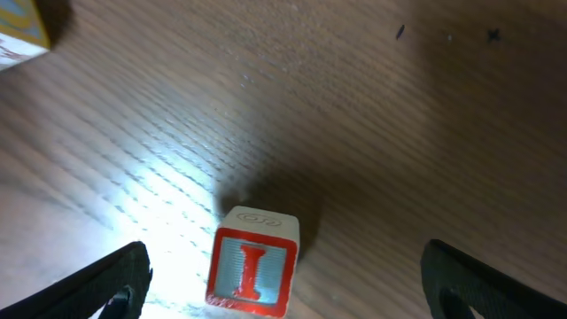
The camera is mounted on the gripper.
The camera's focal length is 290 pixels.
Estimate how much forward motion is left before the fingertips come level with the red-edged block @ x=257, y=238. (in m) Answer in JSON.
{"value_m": 0.008}
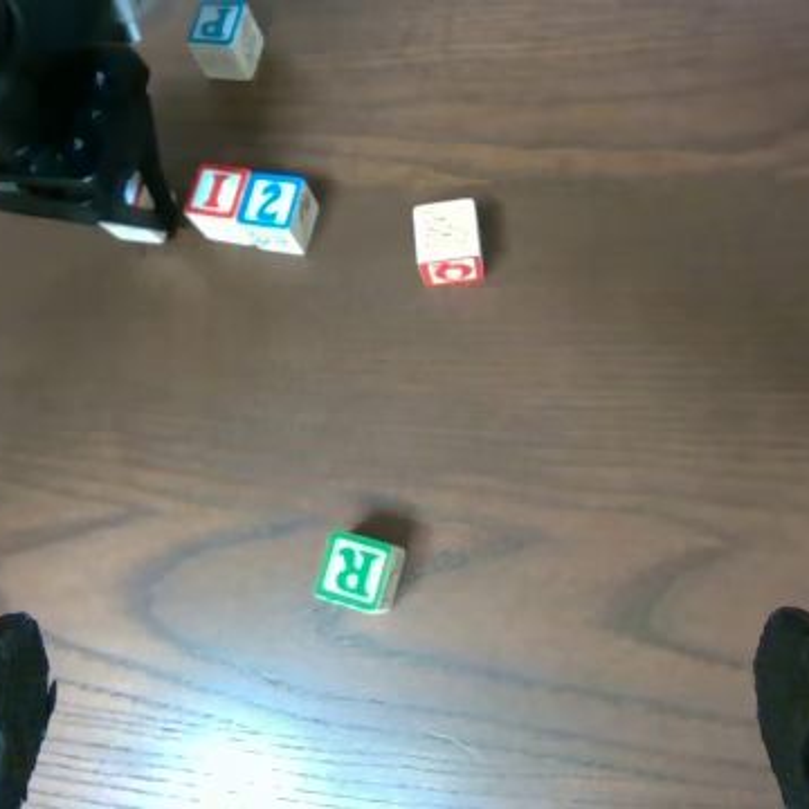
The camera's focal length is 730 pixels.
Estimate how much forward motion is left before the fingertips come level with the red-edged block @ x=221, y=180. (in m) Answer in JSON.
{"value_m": 0.317}
